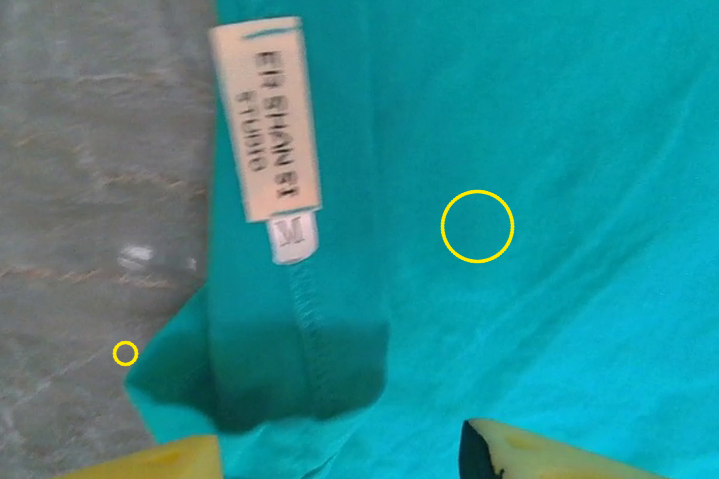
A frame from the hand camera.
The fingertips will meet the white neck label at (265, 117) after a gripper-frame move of 0.6 inches left, 2.3 inches up and 1.2 inches forward.
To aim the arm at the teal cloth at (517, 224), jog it 1.7 inches right and 1.3 inches up.
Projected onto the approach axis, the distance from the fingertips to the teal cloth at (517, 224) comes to 1.5 inches.
